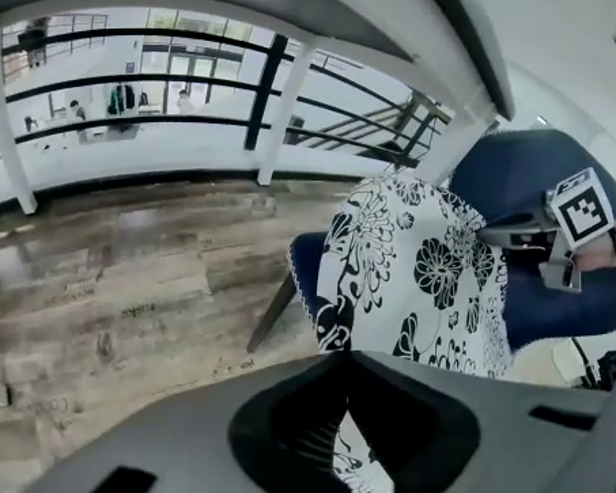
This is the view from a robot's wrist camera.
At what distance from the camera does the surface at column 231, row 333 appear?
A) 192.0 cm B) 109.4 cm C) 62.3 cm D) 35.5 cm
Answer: C)
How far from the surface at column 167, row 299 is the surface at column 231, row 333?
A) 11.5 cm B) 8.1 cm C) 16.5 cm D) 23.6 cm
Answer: D)
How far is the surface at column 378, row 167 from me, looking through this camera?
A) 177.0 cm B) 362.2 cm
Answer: A)
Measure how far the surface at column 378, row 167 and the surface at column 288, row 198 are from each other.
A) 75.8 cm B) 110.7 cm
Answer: B)
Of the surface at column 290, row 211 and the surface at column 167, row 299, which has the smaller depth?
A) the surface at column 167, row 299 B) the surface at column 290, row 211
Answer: A)
